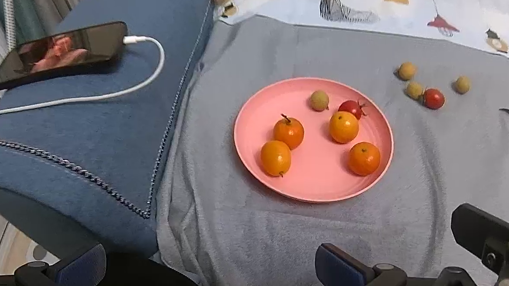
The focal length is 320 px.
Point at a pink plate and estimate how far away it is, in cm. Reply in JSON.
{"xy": [318, 176], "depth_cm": 36.2}
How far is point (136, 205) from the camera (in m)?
0.303
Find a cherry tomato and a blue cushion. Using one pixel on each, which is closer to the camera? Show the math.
Cherry tomato: at (289, 131), depth ≈ 37.0 cm
Blue cushion: at (89, 162), depth ≈ 26.5 cm
Comparison: 26.5 < 37.0
Closer: blue cushion
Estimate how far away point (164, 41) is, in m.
0.392
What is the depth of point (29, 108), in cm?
27.2
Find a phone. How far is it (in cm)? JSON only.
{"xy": [92, 48], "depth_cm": 30.5}
